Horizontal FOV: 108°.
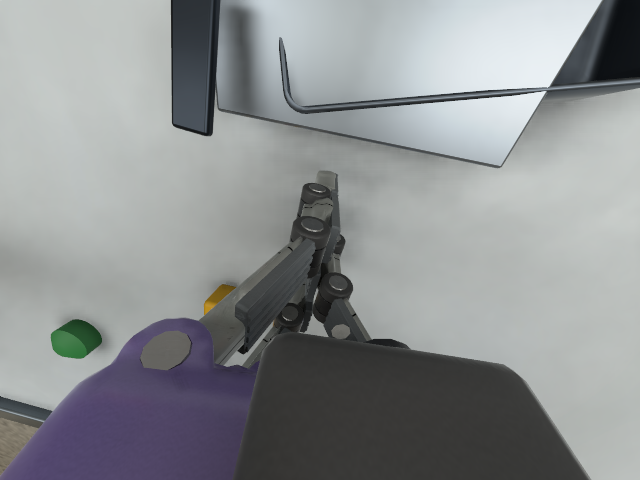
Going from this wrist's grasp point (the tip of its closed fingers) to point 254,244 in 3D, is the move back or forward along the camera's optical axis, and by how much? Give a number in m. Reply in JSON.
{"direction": "forward", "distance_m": 0.051}

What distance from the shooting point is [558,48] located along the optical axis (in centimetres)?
9.2

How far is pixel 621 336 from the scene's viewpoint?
0.193m

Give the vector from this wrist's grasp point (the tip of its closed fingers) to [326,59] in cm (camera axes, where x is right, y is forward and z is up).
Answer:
(0.5, -4.8, 7.8)

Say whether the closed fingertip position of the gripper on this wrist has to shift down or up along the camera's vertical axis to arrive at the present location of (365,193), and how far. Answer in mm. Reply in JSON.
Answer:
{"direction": "up", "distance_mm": 31}

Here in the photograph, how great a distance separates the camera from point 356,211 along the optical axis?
18.2 cm

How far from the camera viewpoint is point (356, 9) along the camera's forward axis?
9.6 cm

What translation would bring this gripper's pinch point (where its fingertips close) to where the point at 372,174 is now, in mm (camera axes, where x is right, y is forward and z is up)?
(40, 16, 43)

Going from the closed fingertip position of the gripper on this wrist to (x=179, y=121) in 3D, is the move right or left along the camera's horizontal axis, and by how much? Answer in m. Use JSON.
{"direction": "left", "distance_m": 0.061}

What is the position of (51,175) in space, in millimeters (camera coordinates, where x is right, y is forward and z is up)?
(-238, 205, 57)

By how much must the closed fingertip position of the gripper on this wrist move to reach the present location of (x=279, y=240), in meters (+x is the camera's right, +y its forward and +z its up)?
(-0.033, 0.047, -0.005)

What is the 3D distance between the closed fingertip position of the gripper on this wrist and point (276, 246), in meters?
0.062

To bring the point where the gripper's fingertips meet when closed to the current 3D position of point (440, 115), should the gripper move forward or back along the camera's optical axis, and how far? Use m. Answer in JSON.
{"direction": "back", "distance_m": 0.043}

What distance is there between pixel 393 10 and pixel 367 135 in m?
0.047

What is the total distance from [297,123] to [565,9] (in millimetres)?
113

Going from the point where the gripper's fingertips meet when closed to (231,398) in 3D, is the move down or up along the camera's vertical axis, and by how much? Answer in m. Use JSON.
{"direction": "down", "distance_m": 0.030}

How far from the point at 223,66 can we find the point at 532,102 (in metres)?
0.145

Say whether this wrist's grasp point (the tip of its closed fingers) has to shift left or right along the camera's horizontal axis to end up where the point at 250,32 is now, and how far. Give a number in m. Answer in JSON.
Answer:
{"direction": "left", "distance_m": 0.030}

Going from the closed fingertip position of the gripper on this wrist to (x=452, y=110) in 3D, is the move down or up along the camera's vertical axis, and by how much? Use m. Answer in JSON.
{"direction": "up", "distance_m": 0.056}

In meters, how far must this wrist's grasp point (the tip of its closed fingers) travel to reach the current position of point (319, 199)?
0.045
